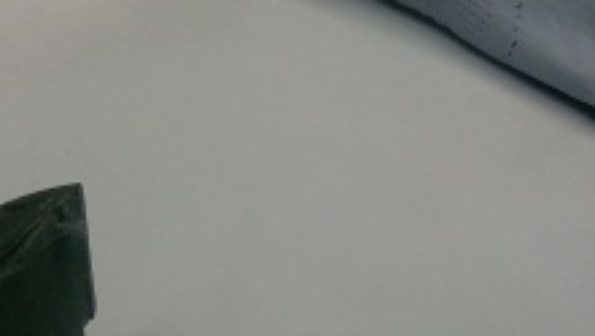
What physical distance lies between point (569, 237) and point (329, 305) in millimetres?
94

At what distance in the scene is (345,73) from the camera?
11.39 inches

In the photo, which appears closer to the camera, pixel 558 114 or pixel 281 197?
pixel 281 197

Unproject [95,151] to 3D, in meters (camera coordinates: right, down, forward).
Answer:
(-0.081, -0.006, 0.237)

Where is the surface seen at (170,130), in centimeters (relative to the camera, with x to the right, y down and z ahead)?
(-5.4, -1.6, 25.0)

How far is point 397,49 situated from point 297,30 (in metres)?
0.06

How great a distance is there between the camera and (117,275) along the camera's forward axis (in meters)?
0.19

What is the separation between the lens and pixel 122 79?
10.98 inches

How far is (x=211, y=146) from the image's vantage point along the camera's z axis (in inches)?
9.54

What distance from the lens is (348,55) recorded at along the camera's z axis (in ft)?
0.99

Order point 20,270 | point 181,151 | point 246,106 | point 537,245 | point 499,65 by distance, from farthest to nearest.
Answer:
point 499,65 → point 246,106 → point 181,151 → point 537,245 → point 20,270

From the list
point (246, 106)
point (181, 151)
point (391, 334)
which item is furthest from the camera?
point (246, 106)

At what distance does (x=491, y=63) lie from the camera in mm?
304

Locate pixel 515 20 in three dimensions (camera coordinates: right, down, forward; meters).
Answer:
(0.107, -0.072, 0.288)

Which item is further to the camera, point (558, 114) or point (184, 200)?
point (558, 114)

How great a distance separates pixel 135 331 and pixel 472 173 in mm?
142

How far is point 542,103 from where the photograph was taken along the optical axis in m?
0.28

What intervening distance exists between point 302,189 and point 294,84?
0.242 feet

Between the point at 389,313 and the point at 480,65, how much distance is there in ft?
0.55

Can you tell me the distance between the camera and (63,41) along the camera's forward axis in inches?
11.94

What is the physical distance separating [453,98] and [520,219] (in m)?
0.08

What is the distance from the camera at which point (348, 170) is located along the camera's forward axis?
9.20 inches
